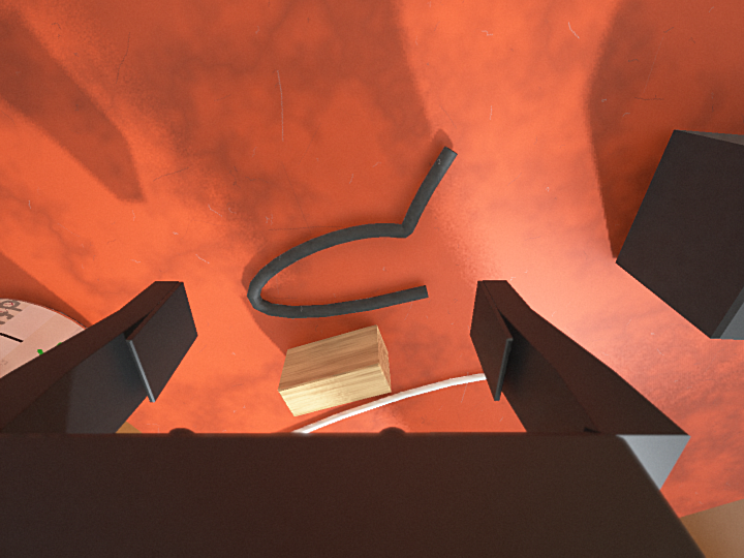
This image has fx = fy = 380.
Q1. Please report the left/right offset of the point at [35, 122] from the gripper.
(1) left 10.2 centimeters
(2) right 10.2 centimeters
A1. 1

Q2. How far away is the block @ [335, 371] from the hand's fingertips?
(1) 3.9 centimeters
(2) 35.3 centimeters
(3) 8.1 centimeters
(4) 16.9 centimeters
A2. 1

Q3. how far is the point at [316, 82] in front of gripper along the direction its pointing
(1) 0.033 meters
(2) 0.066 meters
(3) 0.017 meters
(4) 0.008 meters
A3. 1

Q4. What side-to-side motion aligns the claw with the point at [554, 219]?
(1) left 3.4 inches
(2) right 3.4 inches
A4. 2

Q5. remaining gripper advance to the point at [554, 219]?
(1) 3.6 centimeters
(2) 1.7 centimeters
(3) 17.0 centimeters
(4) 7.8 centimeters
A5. 1

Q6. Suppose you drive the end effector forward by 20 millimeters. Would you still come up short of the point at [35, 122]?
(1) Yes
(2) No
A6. 1

